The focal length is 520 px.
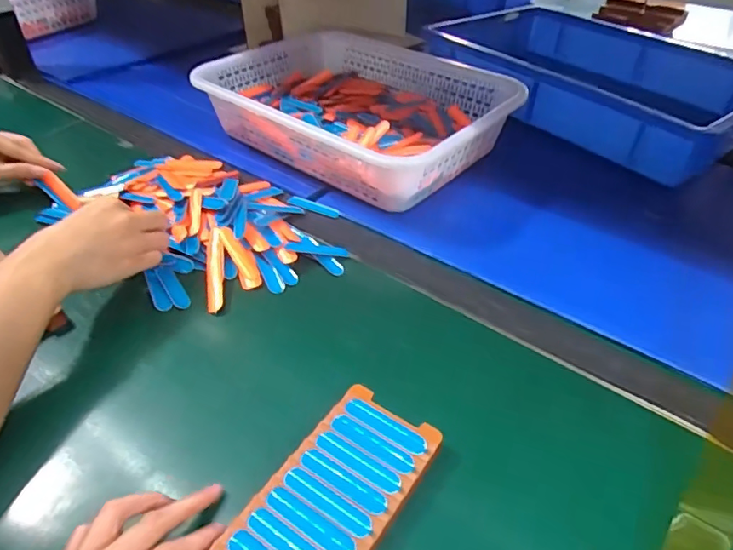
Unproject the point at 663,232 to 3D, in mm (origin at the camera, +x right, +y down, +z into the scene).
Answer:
(306, -44, 537)

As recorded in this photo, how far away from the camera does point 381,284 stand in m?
0.471

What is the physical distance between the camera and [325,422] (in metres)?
0.358

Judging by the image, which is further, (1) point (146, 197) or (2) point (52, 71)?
(2) point (52, 71)

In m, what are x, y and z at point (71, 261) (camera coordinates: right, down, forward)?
(-0.220, -0.010, 0.392)

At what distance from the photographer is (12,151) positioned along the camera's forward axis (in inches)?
21.68

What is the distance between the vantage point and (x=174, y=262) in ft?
1.614

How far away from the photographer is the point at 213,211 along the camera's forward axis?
0.524m

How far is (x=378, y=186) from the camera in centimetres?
53.2

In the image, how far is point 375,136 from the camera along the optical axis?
0.605 m

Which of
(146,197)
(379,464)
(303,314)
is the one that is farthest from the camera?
(146,197)

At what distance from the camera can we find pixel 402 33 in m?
0.929

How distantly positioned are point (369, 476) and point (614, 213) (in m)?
0.411

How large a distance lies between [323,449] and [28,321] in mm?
220

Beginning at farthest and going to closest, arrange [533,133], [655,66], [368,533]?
[655,66]
[533,133]
[368,533]

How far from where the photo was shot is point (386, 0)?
2.876ft

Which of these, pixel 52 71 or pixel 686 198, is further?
pixel 52 71

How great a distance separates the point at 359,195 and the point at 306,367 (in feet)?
0.737

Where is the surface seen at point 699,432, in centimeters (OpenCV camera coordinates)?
(21.8, 10.3, 34.1)

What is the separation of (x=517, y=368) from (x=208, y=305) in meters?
0.263

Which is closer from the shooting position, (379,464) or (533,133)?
(379,464)

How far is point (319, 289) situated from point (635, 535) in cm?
29.9

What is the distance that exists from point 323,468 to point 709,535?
229mm
